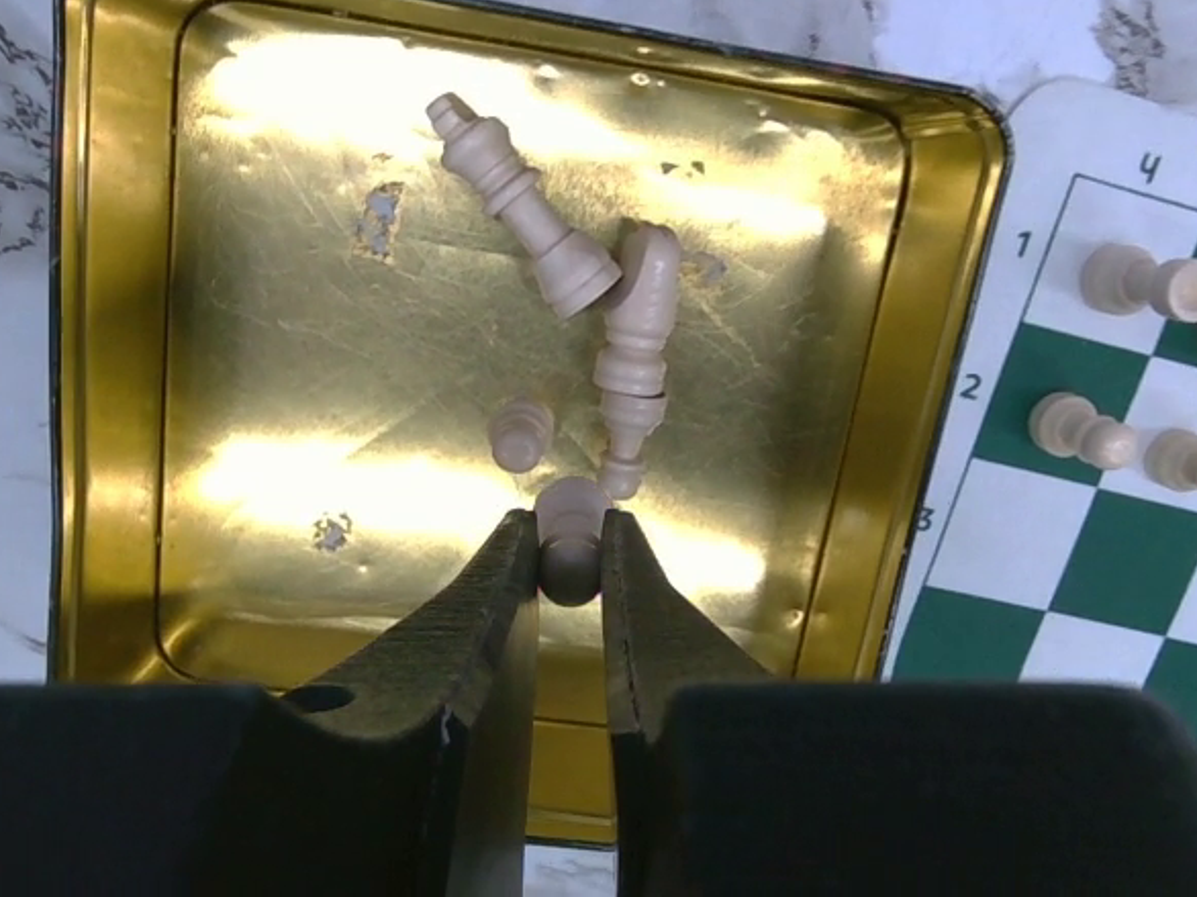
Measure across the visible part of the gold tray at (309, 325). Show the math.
Real span ≈ 17.1 cm
Edges: (57, 308), (959, 332)
Span in pixels = √((959 - 57)² + (332 - 308)²) = 902 px
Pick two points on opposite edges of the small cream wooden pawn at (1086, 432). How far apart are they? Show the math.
Real span ≈ 2.7 cm
Edges: (1030, 413), (1137, 449)
Span in pixels = √((1137 - 1030)² + (449 - 413)²) = 113 px
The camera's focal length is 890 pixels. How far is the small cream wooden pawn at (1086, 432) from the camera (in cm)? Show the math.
Distance = focal length × real span / span in pixels = 890 × 2.7 / 113 = 21.3 cm
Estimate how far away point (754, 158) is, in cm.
20.8
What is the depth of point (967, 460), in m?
0.23
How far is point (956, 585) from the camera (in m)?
0.24
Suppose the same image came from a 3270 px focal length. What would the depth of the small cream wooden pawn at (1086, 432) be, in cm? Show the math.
Distance = focal length × real span / span in pixels = 3270 × 2.7 / 113 = 78.1 cm
